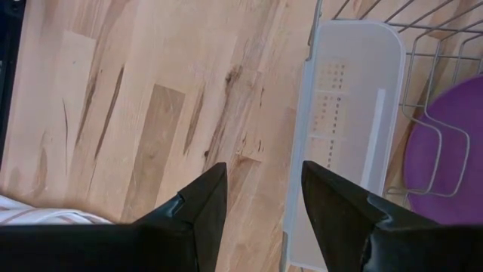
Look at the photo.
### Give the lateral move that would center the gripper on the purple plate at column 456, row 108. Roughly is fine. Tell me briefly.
Probably 23cm to the right.

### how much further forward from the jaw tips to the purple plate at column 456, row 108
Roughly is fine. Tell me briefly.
17cm in the pointing direction.

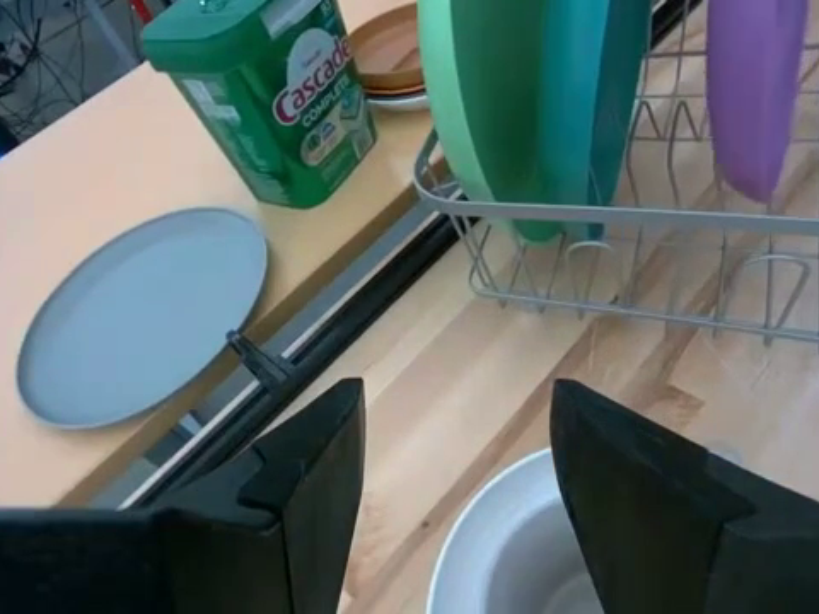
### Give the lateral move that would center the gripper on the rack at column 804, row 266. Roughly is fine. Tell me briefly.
Probably 27cm to the right.

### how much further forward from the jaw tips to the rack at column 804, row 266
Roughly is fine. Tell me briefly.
27cm in the pointing direction.

